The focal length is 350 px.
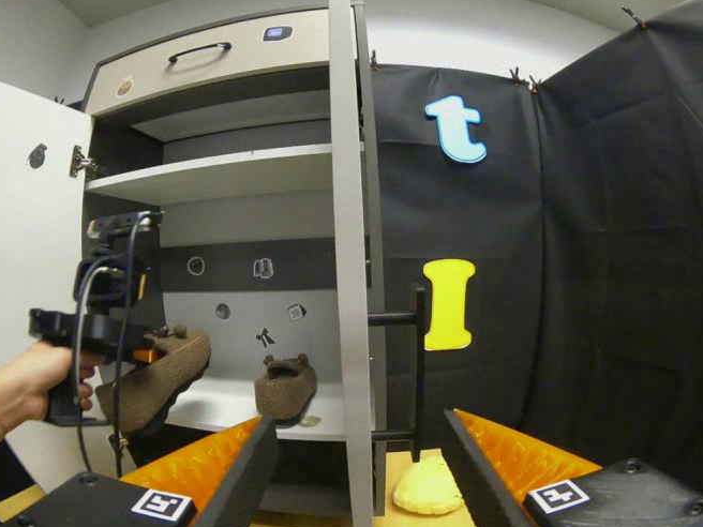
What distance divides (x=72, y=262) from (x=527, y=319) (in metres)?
1.25

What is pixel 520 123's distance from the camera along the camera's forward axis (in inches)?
40.84

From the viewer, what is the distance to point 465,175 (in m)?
1.03

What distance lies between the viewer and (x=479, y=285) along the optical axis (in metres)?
1.04

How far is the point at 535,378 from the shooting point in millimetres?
1032

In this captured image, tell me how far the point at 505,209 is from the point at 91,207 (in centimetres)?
112.5

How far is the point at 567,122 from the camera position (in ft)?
2.85

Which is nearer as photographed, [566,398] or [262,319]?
[262,319]

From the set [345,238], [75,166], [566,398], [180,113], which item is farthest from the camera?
[566,398]

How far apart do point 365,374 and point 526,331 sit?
107.0cm

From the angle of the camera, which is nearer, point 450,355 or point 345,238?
point 345,238

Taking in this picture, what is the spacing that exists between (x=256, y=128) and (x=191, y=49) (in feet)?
1.01

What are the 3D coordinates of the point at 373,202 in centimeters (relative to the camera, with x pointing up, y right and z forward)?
(8.4, 2.7, 41.2)

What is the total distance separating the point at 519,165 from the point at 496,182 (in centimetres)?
12.4

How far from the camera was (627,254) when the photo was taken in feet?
2.24

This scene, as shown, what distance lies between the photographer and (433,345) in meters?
1.04

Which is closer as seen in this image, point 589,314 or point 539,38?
point 589,314

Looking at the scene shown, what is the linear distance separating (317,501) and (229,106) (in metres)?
0.84

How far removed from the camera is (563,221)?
3.105ft

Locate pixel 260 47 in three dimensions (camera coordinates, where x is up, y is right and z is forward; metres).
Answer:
(0.382, -0.141, 0.421)

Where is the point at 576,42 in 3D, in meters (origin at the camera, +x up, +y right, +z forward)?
(1.263, 1.123, 1.082)

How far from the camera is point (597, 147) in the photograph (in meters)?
0.75

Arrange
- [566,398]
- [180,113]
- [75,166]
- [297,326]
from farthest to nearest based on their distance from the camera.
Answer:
[566,398]
[297,326]
[180,113]
[75,166]
